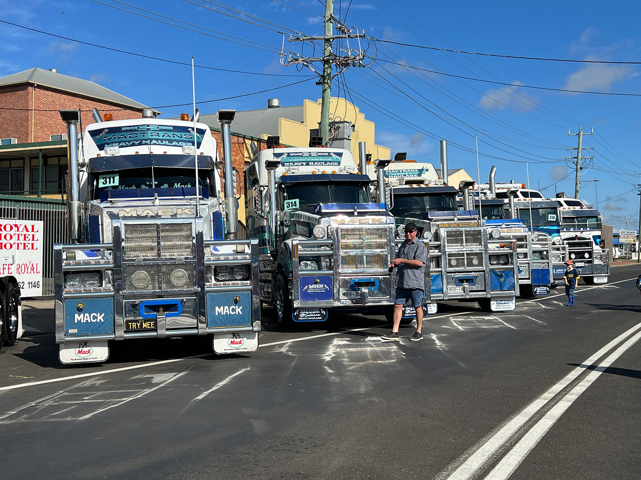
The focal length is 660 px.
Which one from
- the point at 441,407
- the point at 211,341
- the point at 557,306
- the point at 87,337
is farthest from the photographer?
the point at 557,306

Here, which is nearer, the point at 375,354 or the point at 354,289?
the point at 375,354

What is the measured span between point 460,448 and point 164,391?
3.76 meters

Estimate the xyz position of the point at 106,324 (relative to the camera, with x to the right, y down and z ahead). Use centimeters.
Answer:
(-293, 116, 909)

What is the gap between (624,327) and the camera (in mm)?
13031

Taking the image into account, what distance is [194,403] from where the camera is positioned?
22.7ft

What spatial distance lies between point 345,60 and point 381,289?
16957mm

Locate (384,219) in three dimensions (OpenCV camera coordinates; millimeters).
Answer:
(1243, -399, 12914)

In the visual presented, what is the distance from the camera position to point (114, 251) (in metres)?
9.12

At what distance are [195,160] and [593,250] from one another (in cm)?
2142

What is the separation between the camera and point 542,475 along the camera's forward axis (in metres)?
4.63

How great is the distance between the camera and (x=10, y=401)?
24.2ft

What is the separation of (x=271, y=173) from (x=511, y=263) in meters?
6.04

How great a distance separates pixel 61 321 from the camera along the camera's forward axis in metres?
8.99

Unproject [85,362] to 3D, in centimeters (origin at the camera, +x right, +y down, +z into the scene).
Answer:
(-328, 171, 927)

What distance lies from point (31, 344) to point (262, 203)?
5.72 metres

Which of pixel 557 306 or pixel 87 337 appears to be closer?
pixel 87 337

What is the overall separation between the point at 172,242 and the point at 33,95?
3662 cm

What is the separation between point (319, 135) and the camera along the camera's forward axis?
28203 millimetres

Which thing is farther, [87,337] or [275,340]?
[275,340]

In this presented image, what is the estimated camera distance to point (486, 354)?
9.73 metres

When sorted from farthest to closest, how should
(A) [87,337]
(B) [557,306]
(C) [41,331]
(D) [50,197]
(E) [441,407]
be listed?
(D) [50,197]
(B) [557,306]
(C) [41,331]
(A) [87,337]
(E) [441,407]

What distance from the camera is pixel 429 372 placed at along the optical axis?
8.42m
